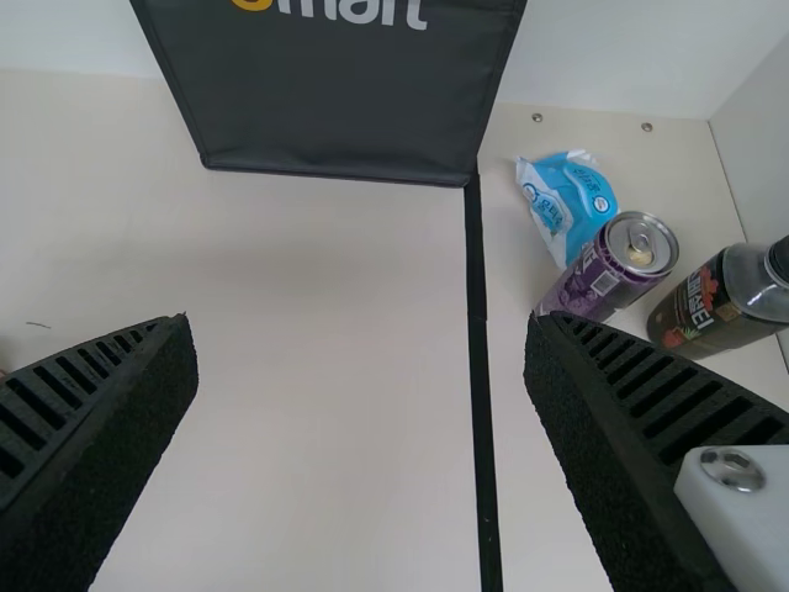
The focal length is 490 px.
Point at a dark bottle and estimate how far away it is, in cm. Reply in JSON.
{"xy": [730, 302], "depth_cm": 36.9}
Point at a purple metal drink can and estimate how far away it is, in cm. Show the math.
Location: (634, 252)
Opposite edges: (582, 250), (632, 301)
Size in the image = √((632 − 582)² + (301 − 250)²) = 71 px
True size ≈ 5.2 cm
Depth = focal length × true size / size in the image = 490 × 5.2 / 71 = 35.9 cm
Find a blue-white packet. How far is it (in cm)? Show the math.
Location: (571, 197)
Opposite edges: (532, 217), (605, 181)
Size in the image = √((605 − 532)² + (217 − 181)²) = 81 px
True size ≈ 8.0 cm
Depth = focal length × true size / size in the image = 490 × 8.0 / 81 = 48.4 cm
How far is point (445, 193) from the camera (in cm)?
53.1
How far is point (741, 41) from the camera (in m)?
0.513
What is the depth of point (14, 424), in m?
0.076
